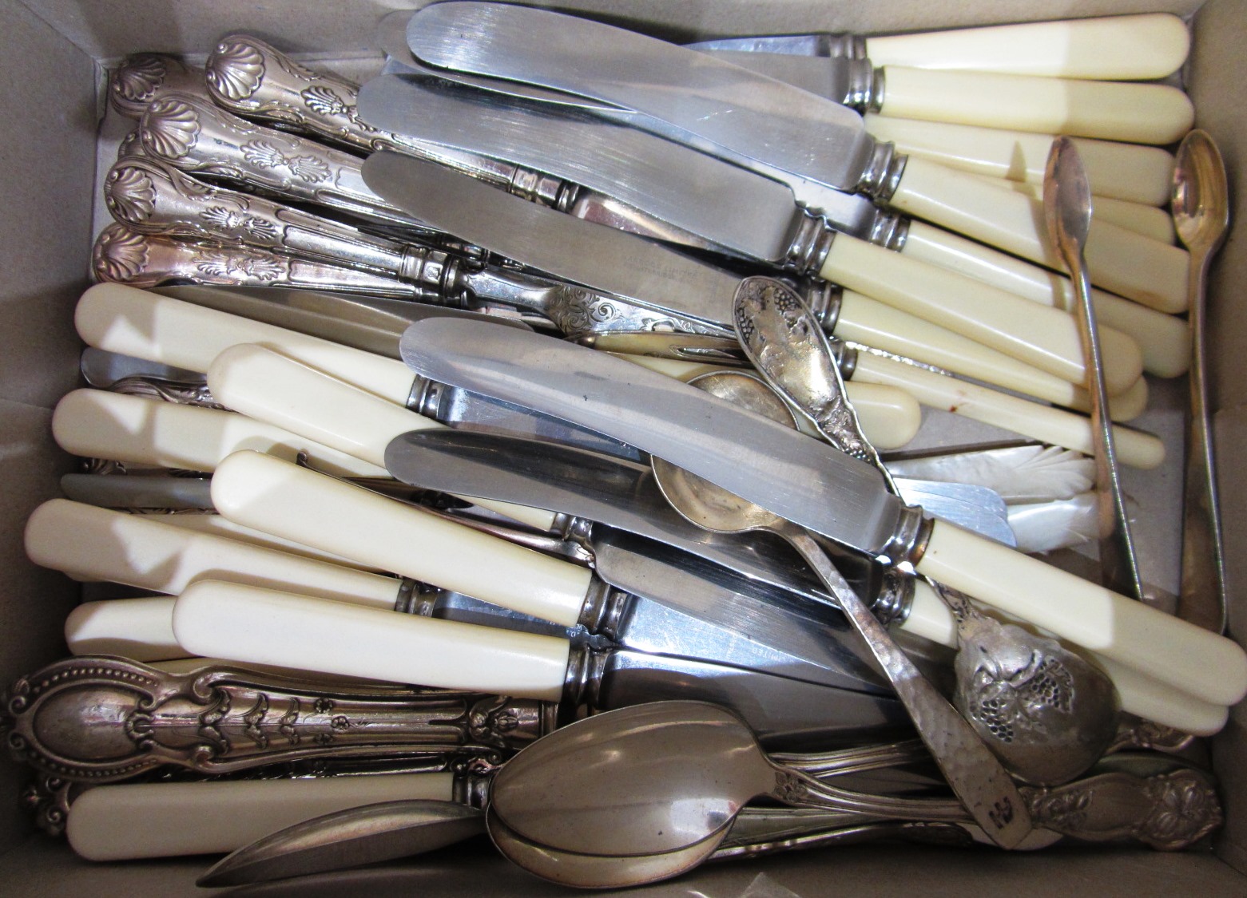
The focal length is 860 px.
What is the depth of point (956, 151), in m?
0.25
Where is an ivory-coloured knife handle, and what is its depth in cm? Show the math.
Location: (364, 640)
Endpoints: (173, 615), (566, 670)
Span in pixels = √((566 - 173)² + (670 - 615)²) = 397 px
True span ≈ 9.9 cm
Depth = focal length × true span / span in pixels = 860 × 9.9 / 397 = 21.4 cm
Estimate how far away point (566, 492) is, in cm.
21.9
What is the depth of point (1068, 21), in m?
0.25
